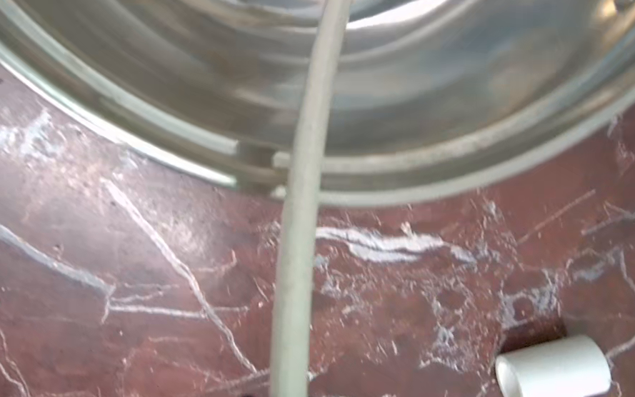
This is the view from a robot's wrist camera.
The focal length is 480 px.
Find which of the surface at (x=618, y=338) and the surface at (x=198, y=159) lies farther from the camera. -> the surface at (x=618, y=338)
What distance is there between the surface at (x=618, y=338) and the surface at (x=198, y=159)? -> 0.37 m
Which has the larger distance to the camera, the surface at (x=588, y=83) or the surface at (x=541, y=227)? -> the surface at (x=541, y=227)
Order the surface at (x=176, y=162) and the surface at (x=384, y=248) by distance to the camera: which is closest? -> the surface at (x=176, y=162)
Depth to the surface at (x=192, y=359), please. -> 0.29 m
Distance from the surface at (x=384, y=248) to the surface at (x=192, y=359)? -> 0.13 m
